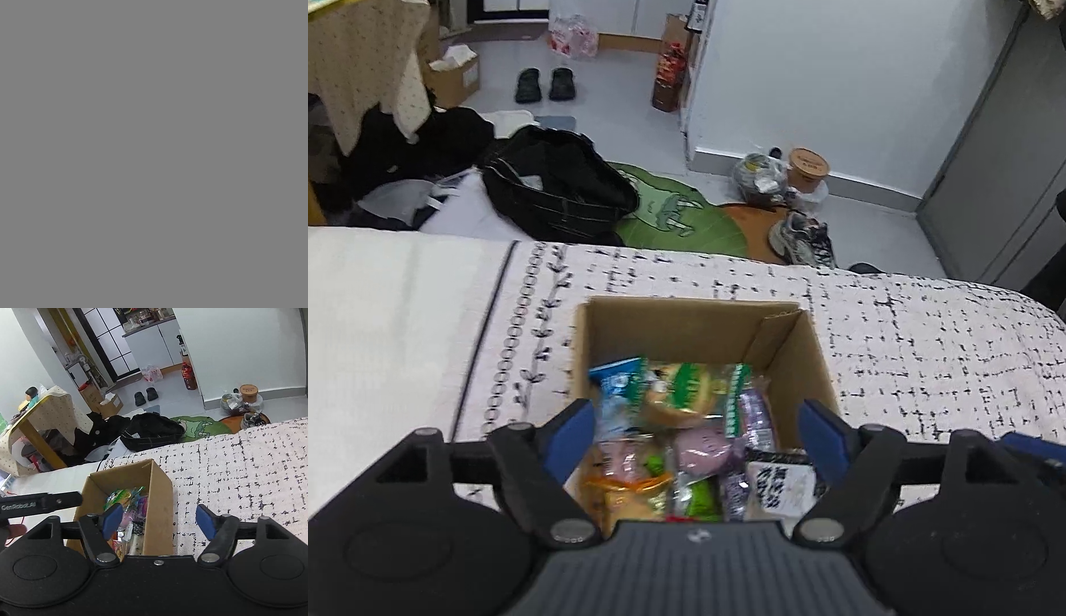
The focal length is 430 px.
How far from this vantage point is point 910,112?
1.194 metres

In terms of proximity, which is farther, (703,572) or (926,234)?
(926,234)

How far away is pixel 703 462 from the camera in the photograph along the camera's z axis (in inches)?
10.22

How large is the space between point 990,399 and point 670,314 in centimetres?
37.3

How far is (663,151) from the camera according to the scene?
1.420m

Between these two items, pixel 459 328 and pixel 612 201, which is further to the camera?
pixel 612 201

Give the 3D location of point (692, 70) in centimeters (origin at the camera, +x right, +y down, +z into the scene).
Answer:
(1.5, -85.1, 135.8)

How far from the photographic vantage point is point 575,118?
1.478m

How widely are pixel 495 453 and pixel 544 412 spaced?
23.7cm

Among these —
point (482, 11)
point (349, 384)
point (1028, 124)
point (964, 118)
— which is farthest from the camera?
point (482, 11)

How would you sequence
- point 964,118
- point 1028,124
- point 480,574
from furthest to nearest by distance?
point 964,118 > point 1028,124 > point 480,574

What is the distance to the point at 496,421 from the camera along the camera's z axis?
29.3 centimetres

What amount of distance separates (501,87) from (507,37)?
873 millimetres

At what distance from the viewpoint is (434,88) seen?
129.5cm

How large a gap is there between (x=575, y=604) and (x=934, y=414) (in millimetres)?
419

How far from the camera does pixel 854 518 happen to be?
6.1cm

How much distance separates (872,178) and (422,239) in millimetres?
1480

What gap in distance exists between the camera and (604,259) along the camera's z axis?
1.349ft

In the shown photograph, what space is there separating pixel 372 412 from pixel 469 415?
0.298ft

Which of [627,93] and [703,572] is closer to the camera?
[703,572]

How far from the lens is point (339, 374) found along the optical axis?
0.916 feet

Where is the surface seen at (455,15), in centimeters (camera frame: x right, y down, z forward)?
(-159.3, -198.0, 206.0)

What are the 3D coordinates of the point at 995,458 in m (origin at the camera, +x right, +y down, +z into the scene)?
(0.069, 0.034, 0.072)
